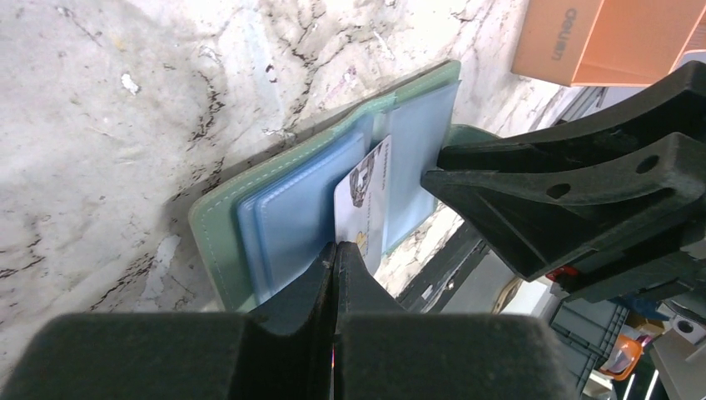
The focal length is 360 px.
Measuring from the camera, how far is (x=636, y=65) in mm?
257

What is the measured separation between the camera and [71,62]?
7.4 centimetres

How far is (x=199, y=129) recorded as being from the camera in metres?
0.102

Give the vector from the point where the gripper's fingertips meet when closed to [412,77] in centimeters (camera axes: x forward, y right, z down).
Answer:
(2.2, 3.4, -7.9)

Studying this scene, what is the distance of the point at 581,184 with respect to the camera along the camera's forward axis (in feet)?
0.465

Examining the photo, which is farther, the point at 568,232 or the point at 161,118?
the point at 568,232

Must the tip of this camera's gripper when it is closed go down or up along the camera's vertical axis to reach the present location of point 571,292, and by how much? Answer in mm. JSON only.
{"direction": "down", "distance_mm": 25}

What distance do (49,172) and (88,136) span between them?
1.1 centimetres

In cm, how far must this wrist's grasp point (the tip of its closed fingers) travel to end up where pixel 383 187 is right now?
4.2

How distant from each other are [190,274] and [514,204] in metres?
0.150

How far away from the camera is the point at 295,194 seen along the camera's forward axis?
125mm

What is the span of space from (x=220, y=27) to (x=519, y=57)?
9.11 inches

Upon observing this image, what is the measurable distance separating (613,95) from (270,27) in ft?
2.046

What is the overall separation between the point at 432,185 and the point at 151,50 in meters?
0.157

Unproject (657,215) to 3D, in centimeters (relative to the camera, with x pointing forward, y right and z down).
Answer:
(12.2, 10.3, 0.4)

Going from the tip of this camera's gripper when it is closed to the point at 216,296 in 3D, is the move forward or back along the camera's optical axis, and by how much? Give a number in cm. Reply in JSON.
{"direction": "back", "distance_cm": 2.5}

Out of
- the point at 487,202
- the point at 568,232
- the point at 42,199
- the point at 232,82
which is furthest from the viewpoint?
the point at 487,202

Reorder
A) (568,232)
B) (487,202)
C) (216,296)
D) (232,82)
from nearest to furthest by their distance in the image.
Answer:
(232,82)
(216,296)
(568,232)
(487,202)

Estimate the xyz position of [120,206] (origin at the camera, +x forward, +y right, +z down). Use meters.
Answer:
(0.094, -0.062, 0.000)

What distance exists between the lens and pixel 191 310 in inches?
5.06

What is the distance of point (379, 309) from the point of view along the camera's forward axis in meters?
0.079

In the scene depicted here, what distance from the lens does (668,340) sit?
85.1cm

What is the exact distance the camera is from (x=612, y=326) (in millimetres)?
2280

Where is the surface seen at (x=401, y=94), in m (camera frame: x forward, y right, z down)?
(0.164, 0.021, -0.050)

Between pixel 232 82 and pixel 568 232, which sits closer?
pixel 232 82

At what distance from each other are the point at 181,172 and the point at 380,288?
65 mm

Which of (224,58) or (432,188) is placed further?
(432,188)
